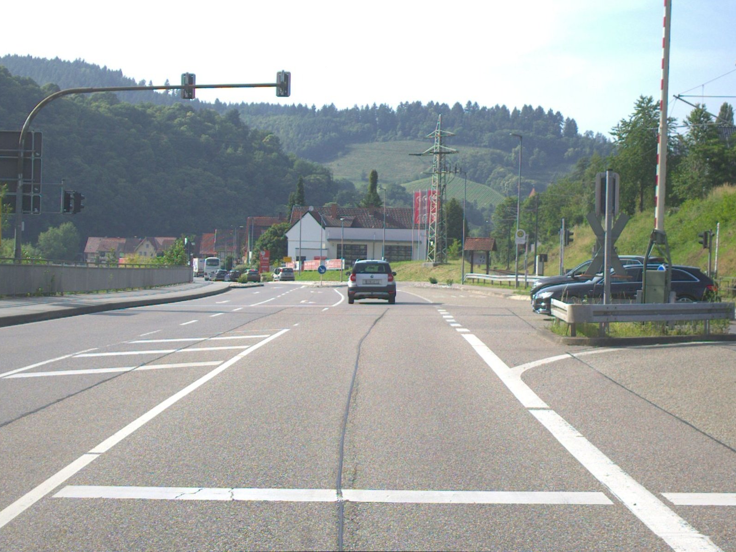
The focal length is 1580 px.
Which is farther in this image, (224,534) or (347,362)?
(347,362)

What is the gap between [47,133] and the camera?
49.2 meters

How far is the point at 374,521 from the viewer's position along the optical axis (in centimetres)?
886

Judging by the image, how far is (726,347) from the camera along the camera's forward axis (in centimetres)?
2676

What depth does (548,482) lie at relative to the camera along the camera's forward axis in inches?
416

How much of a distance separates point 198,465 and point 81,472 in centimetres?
87

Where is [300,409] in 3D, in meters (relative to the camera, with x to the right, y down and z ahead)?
(-0.66, 1.29, 15.39)

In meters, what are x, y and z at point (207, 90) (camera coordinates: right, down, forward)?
(-5.00, -5.73, 49.02)

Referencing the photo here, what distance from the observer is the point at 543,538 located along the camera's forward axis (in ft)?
28.0

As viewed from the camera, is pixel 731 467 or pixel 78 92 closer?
pixel 731 467

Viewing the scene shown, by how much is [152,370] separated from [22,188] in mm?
30241

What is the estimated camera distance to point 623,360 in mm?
22926

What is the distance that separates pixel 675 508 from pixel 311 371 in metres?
11.1

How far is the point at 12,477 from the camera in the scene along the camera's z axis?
34.4 ft

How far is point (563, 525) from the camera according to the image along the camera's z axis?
8859 mm

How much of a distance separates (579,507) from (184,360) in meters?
13.2

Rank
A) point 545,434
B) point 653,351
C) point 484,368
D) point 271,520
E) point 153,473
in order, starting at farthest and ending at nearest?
1. point 653,351
2. point 484,368
3. point 545,434
4. point 153,473
5. point 271,520

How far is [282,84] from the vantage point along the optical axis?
48.5 m

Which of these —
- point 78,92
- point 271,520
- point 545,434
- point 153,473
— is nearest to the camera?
point 271,520

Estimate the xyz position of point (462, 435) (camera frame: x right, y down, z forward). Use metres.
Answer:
(0.80, 1.33, 13.28)

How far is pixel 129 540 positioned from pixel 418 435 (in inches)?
211

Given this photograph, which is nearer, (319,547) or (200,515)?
(319,547)

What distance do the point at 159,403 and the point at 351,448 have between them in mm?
4020
